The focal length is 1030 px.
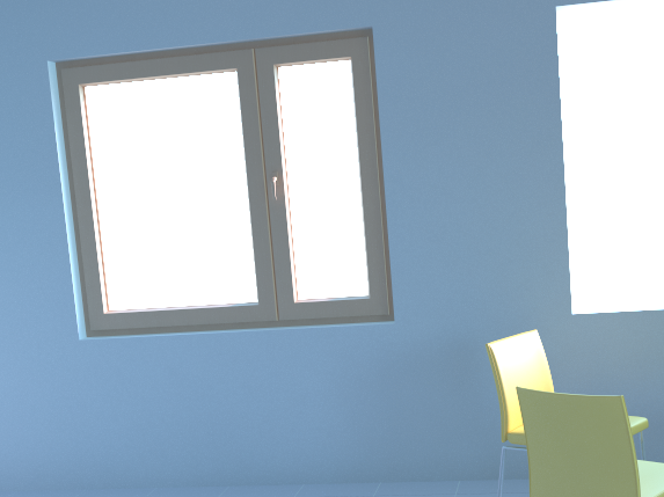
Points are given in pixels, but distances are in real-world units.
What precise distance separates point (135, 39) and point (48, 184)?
2.52ft

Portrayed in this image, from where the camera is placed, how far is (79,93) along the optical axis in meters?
4.73

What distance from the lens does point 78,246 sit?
4812mm

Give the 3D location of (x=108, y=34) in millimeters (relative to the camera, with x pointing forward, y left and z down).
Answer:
(4617, 981, -938)

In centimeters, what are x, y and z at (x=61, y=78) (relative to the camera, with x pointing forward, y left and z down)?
(474, 122, -77)

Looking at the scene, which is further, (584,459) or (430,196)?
(430,196)

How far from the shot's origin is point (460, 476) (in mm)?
4444

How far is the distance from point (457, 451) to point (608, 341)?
81cm

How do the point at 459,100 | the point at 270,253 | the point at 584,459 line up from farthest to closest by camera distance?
the point at 270,253, the point at 459,100, the point at 584,459

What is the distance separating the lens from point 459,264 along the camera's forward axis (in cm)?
438

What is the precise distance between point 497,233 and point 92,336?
195 cm

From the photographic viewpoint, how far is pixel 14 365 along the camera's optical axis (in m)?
4.84

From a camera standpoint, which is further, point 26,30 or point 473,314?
point 26,30

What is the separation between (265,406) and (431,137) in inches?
55.2

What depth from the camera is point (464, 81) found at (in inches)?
170

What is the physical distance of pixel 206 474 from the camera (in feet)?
15.4

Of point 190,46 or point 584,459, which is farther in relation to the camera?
point 190,46

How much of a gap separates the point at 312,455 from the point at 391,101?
5.25 ft

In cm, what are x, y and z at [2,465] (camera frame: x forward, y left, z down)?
(490, 157, 103)

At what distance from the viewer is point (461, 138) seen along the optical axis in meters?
4.33

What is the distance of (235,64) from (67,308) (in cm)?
136

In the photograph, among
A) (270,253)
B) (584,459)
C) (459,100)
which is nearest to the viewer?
(584,459)

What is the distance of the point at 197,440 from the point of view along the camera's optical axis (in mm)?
4687
